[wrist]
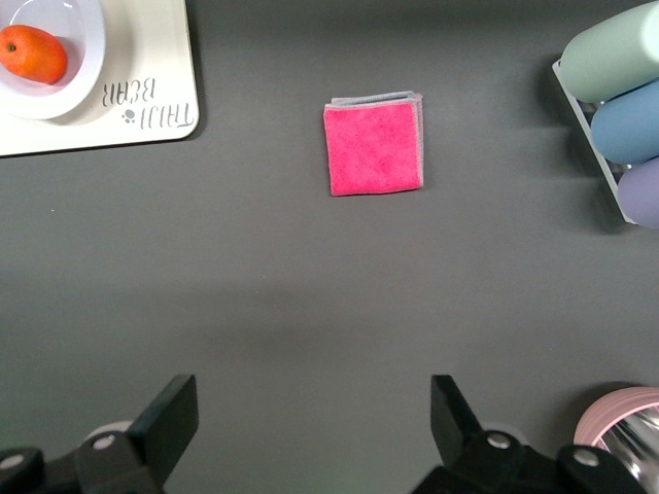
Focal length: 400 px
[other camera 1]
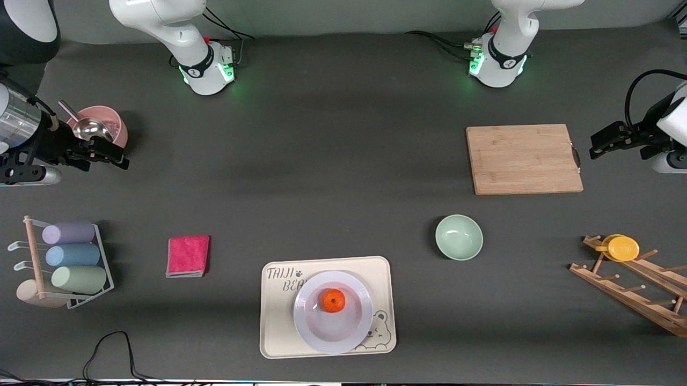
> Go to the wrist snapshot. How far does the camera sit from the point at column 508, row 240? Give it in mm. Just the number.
522
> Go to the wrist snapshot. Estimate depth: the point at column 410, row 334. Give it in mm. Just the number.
563
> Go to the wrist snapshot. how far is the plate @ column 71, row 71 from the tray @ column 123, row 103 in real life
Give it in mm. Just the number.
86
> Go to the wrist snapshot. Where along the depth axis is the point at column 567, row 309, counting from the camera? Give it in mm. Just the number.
528
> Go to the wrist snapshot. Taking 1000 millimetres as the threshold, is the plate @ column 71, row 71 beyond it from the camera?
nope
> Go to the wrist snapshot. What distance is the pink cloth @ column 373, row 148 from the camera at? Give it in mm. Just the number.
511
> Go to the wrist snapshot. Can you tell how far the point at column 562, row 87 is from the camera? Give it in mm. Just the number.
480
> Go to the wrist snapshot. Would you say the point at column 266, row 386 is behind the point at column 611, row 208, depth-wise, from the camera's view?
yep
